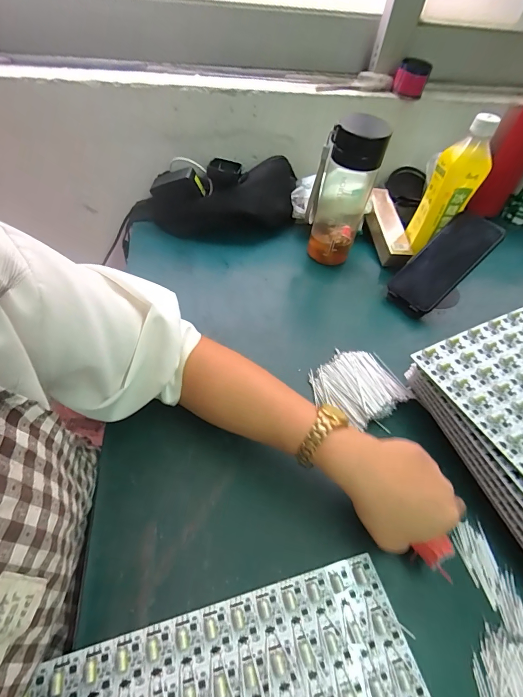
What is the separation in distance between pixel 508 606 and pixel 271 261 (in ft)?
1.687

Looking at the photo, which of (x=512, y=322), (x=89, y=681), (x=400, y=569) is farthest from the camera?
(x=512, y=322)

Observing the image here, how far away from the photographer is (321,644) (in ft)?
0.905

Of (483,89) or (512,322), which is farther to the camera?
(483,89)

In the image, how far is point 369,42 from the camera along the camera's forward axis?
2.077ft

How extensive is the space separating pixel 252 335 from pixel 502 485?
33.3 cm

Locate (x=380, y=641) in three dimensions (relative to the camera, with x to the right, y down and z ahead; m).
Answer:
(0.095, 0.236, 0.282)

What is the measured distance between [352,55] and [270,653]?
35.21 inches

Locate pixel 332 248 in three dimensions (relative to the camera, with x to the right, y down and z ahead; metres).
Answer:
(0.115, -0.164, 0.581)

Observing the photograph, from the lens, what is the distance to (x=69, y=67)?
1.894 ft

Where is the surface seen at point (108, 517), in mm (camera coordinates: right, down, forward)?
(-143, 158, 321)

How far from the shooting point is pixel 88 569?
0.964 ft

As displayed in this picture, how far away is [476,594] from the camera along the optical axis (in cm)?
31.3

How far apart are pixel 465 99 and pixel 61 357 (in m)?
0.788

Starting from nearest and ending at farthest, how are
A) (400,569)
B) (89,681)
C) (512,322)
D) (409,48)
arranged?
(89,681) → (400,569) → (512,322) → (409,48)

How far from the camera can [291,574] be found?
12.08 inches

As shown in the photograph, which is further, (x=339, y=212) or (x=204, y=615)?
(x=339, y=212)

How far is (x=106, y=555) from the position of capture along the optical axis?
302 mm

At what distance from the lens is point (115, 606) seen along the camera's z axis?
0.280 metres

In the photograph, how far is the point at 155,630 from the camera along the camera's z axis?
26.9 cm

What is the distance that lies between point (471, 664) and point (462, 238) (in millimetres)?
495

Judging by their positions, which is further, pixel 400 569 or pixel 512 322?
pixel 512 322

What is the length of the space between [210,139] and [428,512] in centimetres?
66.1
